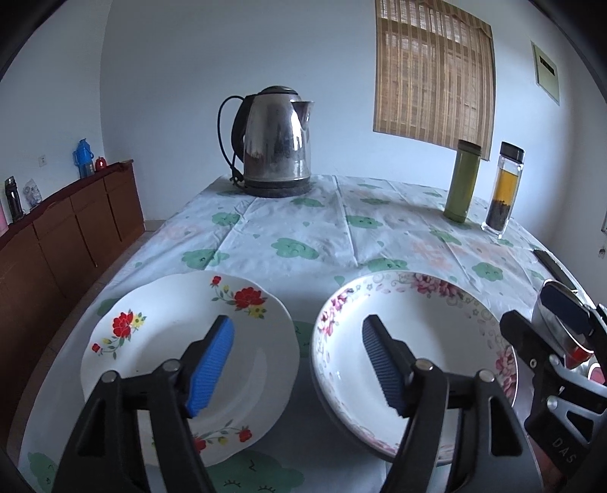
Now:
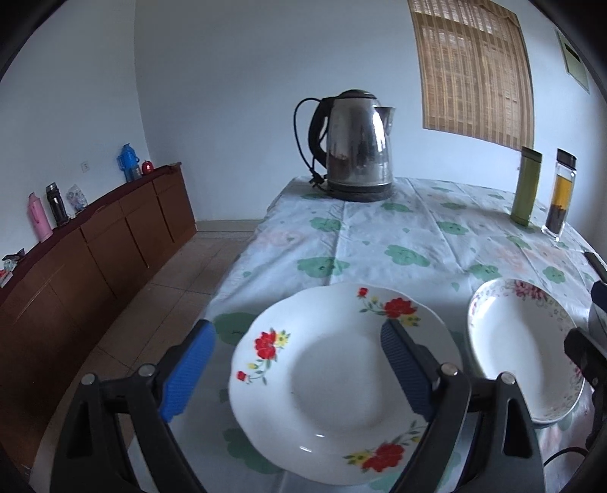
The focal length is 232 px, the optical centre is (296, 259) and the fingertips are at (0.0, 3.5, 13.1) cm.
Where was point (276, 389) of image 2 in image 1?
[123, 364]
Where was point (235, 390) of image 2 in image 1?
[87, 359]
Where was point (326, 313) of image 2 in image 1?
[180, 299]
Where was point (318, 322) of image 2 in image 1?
[173, 308]
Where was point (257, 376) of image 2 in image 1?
[108, 350]
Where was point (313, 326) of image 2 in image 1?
[168, 311]
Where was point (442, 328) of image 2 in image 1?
[287, 322]
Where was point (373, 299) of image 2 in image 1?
[225, 287]
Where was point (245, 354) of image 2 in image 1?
[102, 330]
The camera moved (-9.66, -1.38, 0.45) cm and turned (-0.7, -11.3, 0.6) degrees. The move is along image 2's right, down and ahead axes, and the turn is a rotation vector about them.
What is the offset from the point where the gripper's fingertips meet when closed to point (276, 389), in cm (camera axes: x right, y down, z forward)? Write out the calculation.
Match in image 1: (123, 364)
Lens distortion: too large to triangulate
Depth ≈ 15.9 cm
Right of the camera ≈ -1.6 cm
Down from the camera ≈ 10.1 cm
Offset = (right, down, depth) - fingertips = (-1.6, 10.1, 15.9) - (0.0, 3.5, 13.1) = (-1.6, 6.6, 2.8) cm
Between the fingers? no
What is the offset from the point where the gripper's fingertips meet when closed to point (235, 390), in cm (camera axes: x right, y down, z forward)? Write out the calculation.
Match in image 1: (87, 359)
Lens distortion: too large to triangulate
Depth ≈ 14.1 cm
Right of the camera ≈ -4.3 cm
Down from the camera ≈ 9.3 cm
Offset = (right, down, depth) - fingertips = (-4.3, 9.3, 14.1) - (0.0, 3.5, 13.1) = (-4.3, 5.8, 1.0) cm
Between the fingers? no
